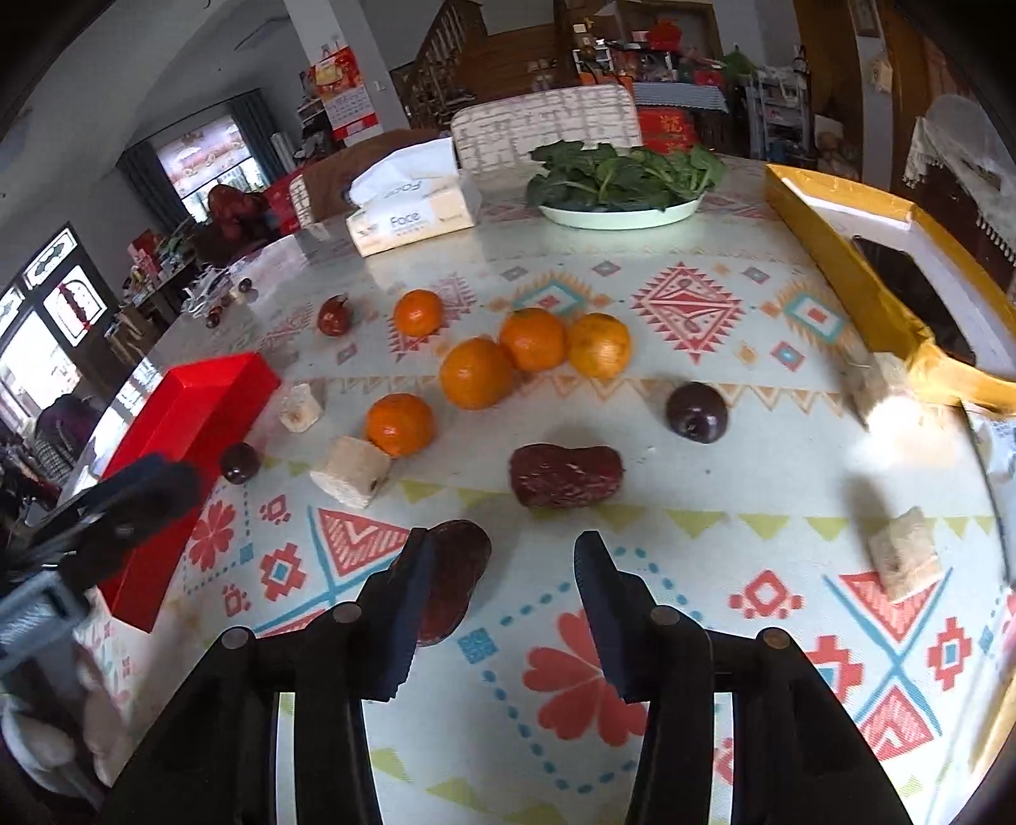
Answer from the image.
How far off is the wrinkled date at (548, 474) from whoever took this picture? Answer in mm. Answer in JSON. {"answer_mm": 142}
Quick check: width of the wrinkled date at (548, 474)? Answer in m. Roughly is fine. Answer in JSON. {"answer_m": 0.02}
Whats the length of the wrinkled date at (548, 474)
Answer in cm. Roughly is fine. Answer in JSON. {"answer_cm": 4}
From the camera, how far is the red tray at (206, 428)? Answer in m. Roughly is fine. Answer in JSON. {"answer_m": 0.22}
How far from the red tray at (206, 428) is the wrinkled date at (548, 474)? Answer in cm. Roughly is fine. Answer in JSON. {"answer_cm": 24}
